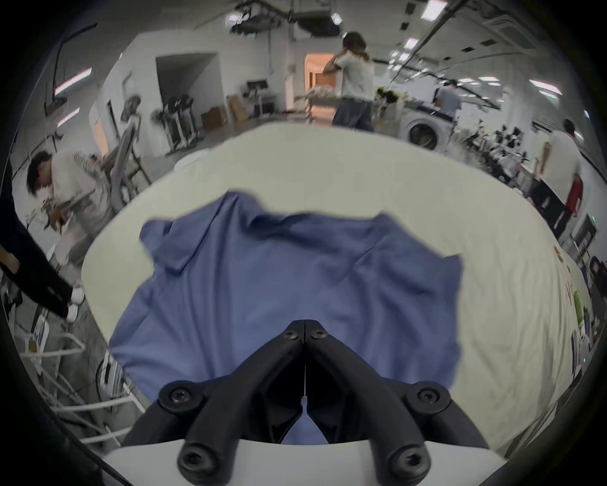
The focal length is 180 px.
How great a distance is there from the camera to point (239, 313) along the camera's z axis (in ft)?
0.633

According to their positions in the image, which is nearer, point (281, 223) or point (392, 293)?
point (392, 293)

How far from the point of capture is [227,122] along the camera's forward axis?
400.3 centimetres

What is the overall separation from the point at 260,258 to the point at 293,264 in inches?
1.79

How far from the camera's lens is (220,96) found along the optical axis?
347.1 cm

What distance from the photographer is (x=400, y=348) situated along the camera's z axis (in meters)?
0.166

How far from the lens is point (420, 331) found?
0.172m

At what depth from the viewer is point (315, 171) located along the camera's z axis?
1.421 ft

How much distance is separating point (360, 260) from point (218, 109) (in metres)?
5.471

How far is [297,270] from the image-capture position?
229mm

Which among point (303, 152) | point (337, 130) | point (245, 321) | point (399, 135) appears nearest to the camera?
point (245, 321)

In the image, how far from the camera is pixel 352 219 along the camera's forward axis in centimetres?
28.7

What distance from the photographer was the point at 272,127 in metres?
0.824

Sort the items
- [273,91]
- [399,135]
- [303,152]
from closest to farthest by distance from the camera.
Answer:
[303,152], [399,135], [273,91]

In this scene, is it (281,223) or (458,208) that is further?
(458,208)

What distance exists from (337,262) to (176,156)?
365.2 cm

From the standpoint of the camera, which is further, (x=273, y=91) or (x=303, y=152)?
(x=273, y=91)

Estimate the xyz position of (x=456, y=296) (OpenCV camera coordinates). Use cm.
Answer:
(22.6, 7.9, 19.5)

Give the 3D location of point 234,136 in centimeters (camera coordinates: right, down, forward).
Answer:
(-134.5, -207.3, 292.6)

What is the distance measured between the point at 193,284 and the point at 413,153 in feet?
2.877

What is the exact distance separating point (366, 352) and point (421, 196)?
380mm

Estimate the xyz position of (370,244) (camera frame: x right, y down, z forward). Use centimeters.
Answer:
(9.8, 0.1, 25.5)

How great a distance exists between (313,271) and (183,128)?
4302 mm
